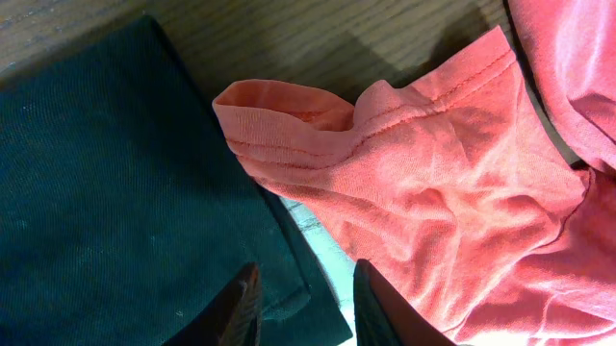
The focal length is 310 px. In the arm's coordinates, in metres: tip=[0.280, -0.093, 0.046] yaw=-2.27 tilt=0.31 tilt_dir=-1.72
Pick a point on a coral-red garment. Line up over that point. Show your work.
Coral-red garment: pixel (433, 178)
Where the gripper would land: (273, 213)
Gap right in the image ~ 0.061 m
Gap up in the image ~ 0.022 m
Image right, in the arm's axes = (cos(yaw), sin(yaw)) = (cos(-2.27), sin(-2.27)) = (-0.644, -0.765)
Image up, in the arm's axes = (-sin(yaw), cos(yaw)) = (0.765, -0.644)
Move = gap right * image right + gap up * image up = 0.061 * (-0.644, -0.765) + 0.022 * (0.765, -0.644) = (-0.022, -0.061) m
Goal = tip + move = (0.280, -0.093) + (-0.022, -0.061) = (0.258, -0.154) m
Distance to move = sqrt((-0.022)**2 + (-0.061)**2) = 0.065 m
Lined up already (within 0.02 m)? 0.065 >= 0.02, so no
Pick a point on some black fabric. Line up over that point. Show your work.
Black fabric: pixel (138, 216)
Where the gripper would land: (273, 213)
Gap right in the image ~ -0.059 m
Gap up in the image ~ 0.004 m
Image right, in the arm's axes = (cos(yaw), sin(yaw)) = (cos(-2.27), sin(-2.27)) = (-0.644, -0.765)
Image up, in the arm's axes = (-sin(yaw), cos(yaw)) = (0.765, -0.644)
Move = gap right * image right + gap up * image up = -0.059 * (-0.644, -0.765) + 0.004 * (0.765, -0.644) = (0.041, 0.043) m
Goal = tip + move = (0.280, -0.093) + (0.041, 0.043) = (0.321, -0.050) m
Distance to move = sqrt(0.041**2 + 0.043**2) = 0.059 m
Lined up already (within 0.02 m)? 0.059 >= 0.02, so no
